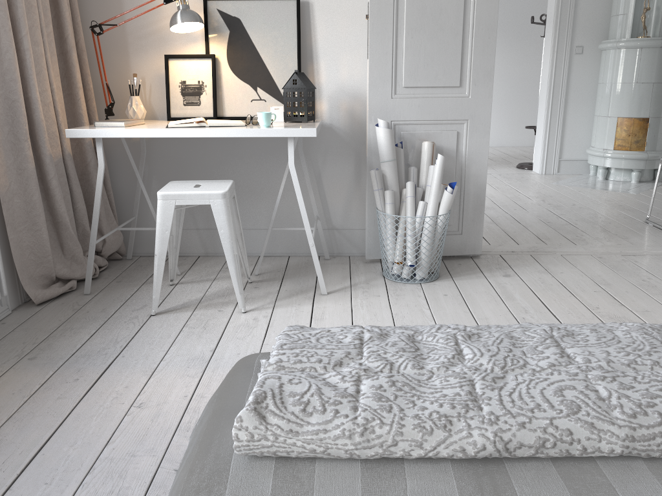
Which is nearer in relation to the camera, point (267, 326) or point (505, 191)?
point (267, 326)

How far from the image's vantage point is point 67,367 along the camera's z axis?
2025mm

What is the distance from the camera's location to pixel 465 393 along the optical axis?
0.69 metres

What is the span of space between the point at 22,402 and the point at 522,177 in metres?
5.30

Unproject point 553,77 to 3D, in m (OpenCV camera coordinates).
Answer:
(2.29, -1.74, 5.91)

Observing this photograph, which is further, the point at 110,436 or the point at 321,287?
the point at 321,287

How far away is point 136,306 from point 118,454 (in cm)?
111

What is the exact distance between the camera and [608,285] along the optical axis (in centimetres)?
281

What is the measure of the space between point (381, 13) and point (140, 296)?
5.91ft

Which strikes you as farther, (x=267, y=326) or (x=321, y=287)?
(x=321, y=287)

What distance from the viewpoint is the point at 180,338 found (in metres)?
2.25

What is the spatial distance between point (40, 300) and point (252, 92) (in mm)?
1447

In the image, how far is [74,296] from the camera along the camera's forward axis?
8.91 feet

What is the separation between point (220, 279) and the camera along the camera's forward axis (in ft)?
9.59

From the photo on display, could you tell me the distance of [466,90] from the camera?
299 centimetres

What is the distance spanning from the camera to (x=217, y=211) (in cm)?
242

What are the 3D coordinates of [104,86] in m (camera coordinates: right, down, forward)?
(-1.22, -0.86, 3.09)

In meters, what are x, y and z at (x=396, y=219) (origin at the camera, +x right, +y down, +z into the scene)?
(0.34, -0.13, 2.94)

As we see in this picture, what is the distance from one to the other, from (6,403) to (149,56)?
1.95 metres

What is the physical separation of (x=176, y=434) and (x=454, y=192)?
1.75 m

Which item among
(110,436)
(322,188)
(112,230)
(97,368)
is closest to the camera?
(110,436)

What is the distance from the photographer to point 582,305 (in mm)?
2562

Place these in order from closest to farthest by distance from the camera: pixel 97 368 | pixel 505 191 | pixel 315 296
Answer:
pixel 97 368 < pixel 315 296 < pixel 505 191
